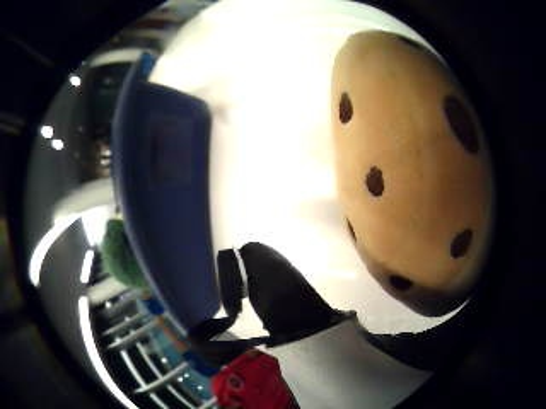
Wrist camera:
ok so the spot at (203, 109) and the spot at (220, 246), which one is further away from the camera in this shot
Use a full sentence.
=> Comparing the spot at (220, 246) and the spot at (203, 109), the more distant object is the spot at (220, 246).
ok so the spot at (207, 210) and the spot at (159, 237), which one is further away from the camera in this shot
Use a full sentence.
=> Comparing the spot at (159, 237) and the spot at (207, 210), the more distant object is the spot at (207, 210).
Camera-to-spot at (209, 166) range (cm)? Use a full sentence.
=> The spot at (209, 166) appears at a camera distance of 15 centimeters.
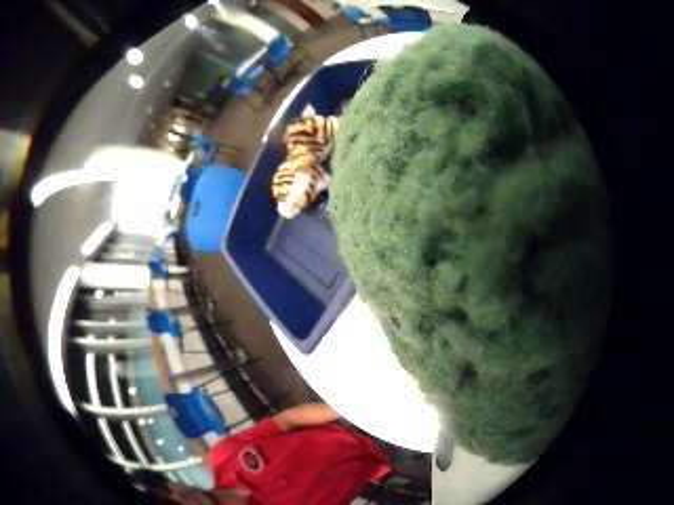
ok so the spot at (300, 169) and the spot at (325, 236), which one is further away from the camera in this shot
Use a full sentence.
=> Comparing the spot at (325, 236) and the spot at (300, 169), the more distant object is the spot at (325, 236).
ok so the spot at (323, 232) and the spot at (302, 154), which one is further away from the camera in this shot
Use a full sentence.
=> Comparing the spot at (302, 154) and the spot at (323, 232), the more distant object is the spot at (323, 232).
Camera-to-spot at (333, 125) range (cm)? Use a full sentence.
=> The spot at (333, 125) appears at a camera distance of 19 centimeters.
